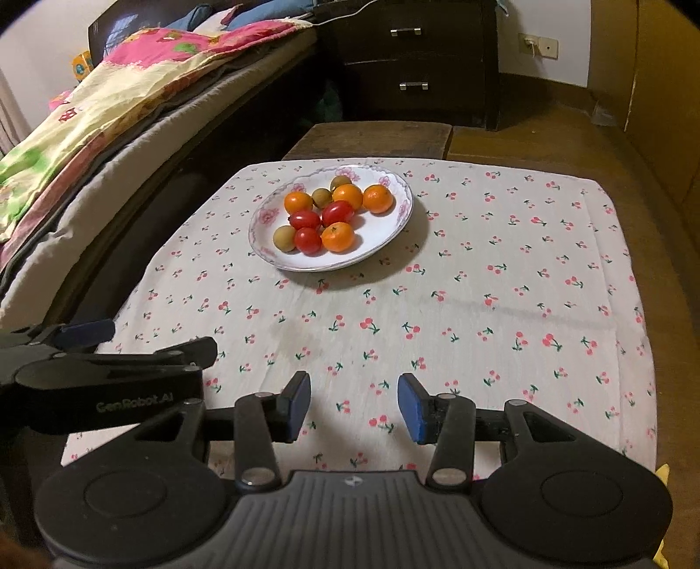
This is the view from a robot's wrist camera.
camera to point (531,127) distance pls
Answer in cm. Depth: 92.7 centimetres.
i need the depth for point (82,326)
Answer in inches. The camera is 7.2 inches from point (82,326).
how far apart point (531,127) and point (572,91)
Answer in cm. Best guess: 40.2 centimetres.
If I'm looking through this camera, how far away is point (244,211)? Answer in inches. Close to 17.4 inches.
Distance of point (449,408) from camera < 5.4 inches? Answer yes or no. Yes.
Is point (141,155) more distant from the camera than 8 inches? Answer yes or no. Yes.
